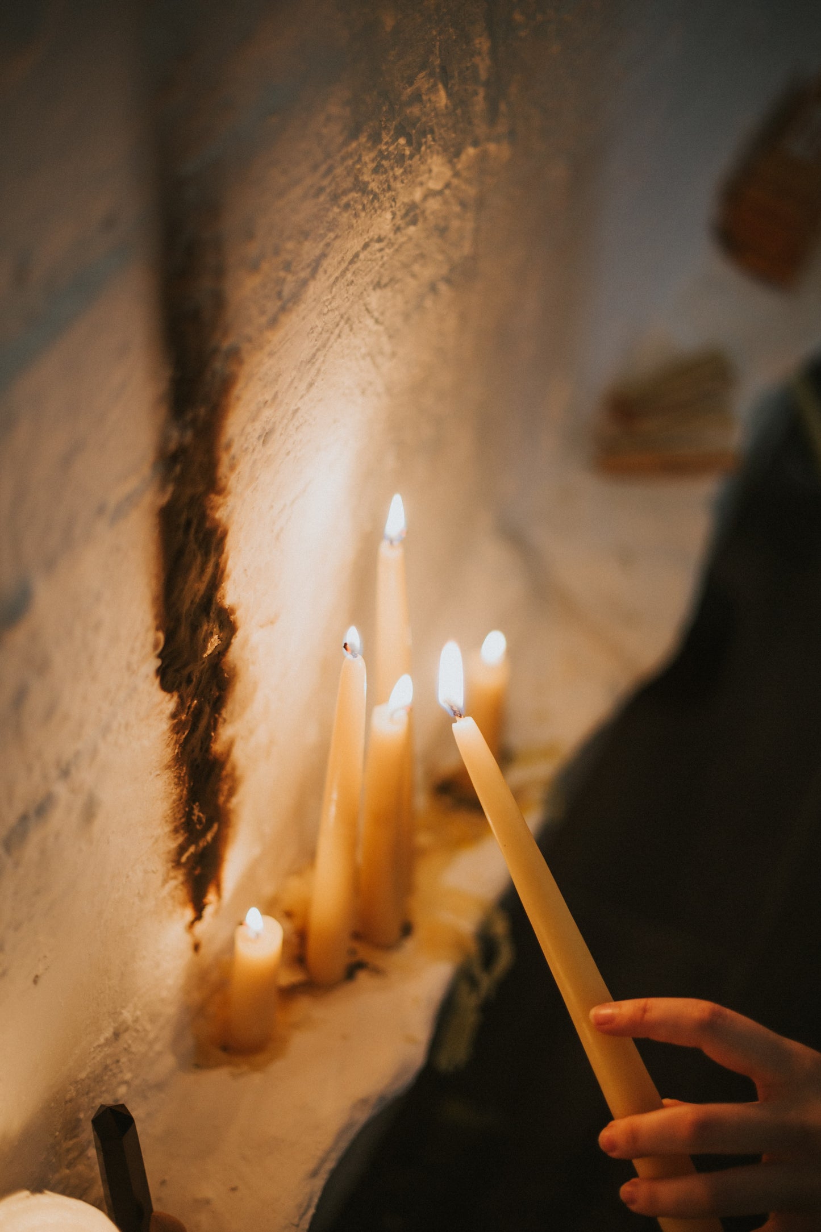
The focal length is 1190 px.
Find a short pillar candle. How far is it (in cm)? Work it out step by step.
Position in the image: (254, 982)
Opposite edges: (248, 1051), (259, 911)
Apparent size = √((259 - 248)² + (1051 - 911)²) = 140 px
Actual size ≈ 5.8 cm
Depth = focal length × actual size / apparent size = 1190 × 5.8 / 140 = 49.3 cm
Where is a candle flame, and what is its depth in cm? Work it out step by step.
Position in the image: (452, 680)
Opposite edges: (449, 642), (454, 717)
Apparent size = √((454 - 449)² + (717 - 642)²) = 75 px
Actual size ≈ 2.9 cm
Depth = focal length × actual size / apparent size = 1190 × 2.9 / 75 = 46.0 cm
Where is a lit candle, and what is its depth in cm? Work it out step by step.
Position in the image: (398, 656)
Opposite edges: (394, 496), (405, 899)
Apparent size = √((405 - 394)² + (899 - 496)²) = 403 px
Actual size ≈ 17.2 cm
Depth = focal length × actual size / apparent size = 1190 × 17.2 / 403 = 50.8 cm
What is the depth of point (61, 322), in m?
0.330
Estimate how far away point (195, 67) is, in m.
0.348
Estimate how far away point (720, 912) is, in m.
0.649
